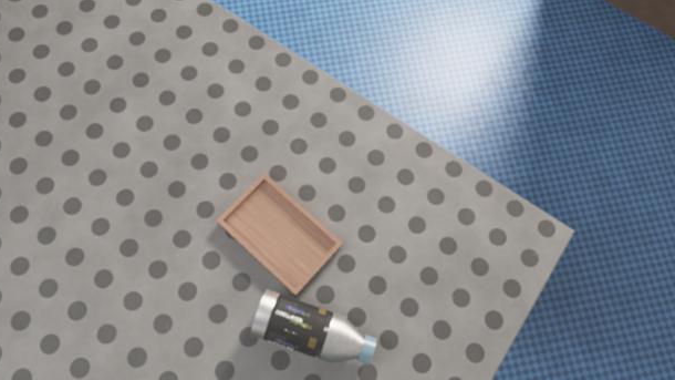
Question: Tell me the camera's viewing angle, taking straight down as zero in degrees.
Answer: Roughly 17 degrees.

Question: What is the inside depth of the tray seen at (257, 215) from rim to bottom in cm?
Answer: Roughly 1 centimetre.

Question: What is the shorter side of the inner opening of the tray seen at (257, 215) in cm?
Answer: Roughly 7 centimetres.

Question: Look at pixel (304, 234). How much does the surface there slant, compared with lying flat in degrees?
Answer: Roughly 0 degrees.

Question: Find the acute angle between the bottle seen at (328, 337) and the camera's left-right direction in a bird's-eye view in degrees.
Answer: Roughly 18 degrees.

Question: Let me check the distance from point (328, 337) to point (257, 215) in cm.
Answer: Roughly 18 centimetres.

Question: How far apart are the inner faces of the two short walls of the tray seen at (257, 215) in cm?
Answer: Roughly 12 centimetres.

